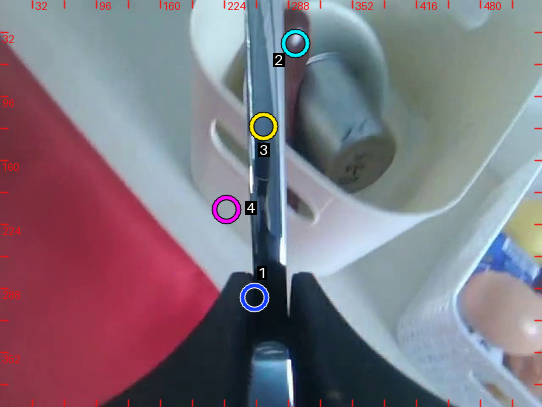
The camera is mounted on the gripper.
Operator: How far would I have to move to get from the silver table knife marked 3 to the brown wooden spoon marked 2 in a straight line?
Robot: 20.5 cm
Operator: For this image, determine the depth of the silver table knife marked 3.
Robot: 10.1 cm
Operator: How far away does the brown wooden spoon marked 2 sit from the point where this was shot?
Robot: 28.7 cm
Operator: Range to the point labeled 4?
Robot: 31.2 cm
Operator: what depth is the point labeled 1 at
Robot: 10.4 cm
